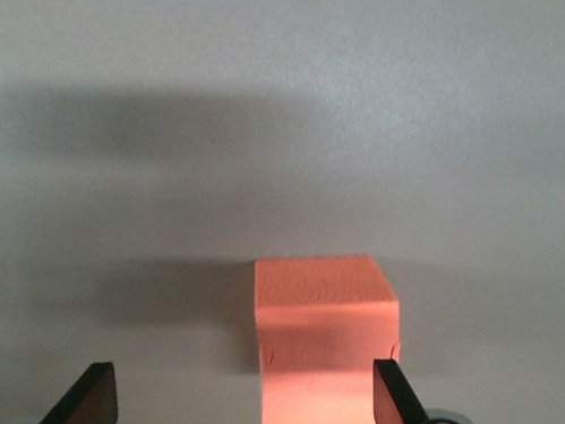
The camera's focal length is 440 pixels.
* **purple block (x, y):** Not in view
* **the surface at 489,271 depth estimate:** 23cm
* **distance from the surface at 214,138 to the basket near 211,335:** Not in the image
